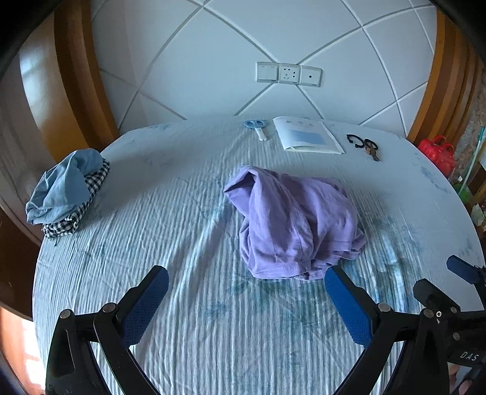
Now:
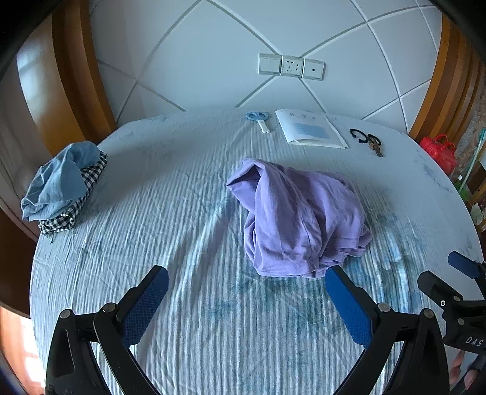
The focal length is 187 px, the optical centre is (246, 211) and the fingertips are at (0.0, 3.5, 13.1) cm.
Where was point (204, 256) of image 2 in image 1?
[201, 259]
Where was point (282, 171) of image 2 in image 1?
[276, 178]
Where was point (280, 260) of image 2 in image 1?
[272, 263]
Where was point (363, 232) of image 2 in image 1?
[357, 235]
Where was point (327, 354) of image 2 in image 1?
[321, 355]
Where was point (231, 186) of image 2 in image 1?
[228, 193]
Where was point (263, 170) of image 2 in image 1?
[256, 177]
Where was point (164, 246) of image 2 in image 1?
[163, 250]
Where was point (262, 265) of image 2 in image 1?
[256, 267]
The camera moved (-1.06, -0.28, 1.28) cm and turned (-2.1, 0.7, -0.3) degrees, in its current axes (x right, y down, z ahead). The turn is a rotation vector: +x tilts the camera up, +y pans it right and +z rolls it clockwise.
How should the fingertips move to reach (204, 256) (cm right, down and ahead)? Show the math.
Same point in image 1: (201, 259)
Lens distortion: small
Without the rotation = (201, 259) rotated by (2.1, -0.7, 0.3) degrees = (199, 252)
Shift in x = 199 - 204 = -5 px, too small to triangulate
Depth by eye ≈ 27.3 cm
Right of the camera ≈ -6.4 cm
Down from the camera ≈ 6.9 cm
From the fingertips = (right, down, depth) - fingertips = (-6.4, 6.9, 27.3) - (0.0, 3.5, 13.1) = (-6.4, 3.4, 14.2) cm
Would the fingertips close on that exact spot? no
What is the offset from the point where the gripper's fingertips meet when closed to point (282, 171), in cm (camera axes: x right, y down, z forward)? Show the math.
Same point in image 1: (276, 178)
Lens distortion: small
Without the rotation = (276, 178) rotated by (2.1, -0.7, 0.3) degrees = (274, 171)
Shift in x = 274 - 282 = -8 px, too small to triangulate
Depth by eye ≈ 27.9 cm
Right of the camera ≈ 5.5 cm
Down from the camera ≈ -6.1 cm
From the fingertips = (right, down, depth) - fingertips = (5.5, -6.1, 27.9) - (0.0, 3.5, 13.1) = (5.5, -9.6, 14.8) cm
Would the fingertips close on that exact spot? no
